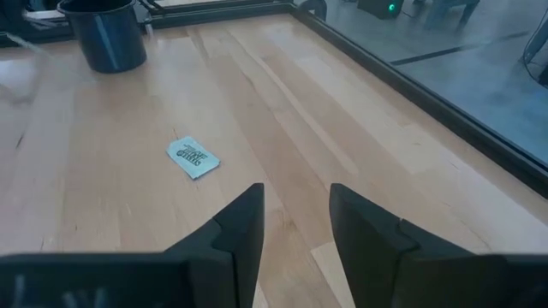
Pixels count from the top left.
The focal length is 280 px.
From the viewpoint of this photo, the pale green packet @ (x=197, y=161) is 30.0 cm away.
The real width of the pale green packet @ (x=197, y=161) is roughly 3.3 cm.
